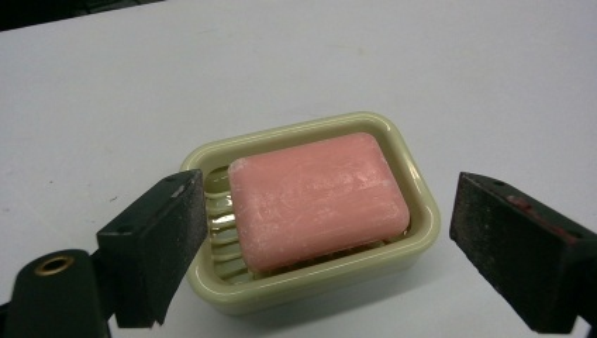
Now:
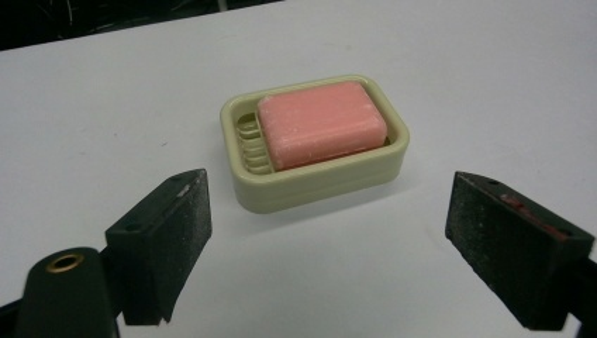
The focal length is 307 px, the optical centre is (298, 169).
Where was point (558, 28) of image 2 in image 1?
out of view
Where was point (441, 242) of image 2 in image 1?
out of view
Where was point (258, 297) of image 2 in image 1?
out of view
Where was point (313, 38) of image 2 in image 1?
[316, 37]
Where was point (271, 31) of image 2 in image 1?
[262, 25]
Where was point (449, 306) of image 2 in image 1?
out of view
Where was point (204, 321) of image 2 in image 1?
out of view
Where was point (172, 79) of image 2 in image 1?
[131, 96]
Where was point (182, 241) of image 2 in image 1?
on the gripper
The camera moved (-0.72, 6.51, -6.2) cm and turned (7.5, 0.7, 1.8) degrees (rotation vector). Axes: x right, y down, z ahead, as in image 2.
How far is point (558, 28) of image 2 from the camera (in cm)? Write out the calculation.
In image 1: out of view, so can't triangulate
Depth ~ 34.7 cm
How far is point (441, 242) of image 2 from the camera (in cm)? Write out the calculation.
In image 1: out of view, so can't triangulate
Depth ~ 19.4 cm
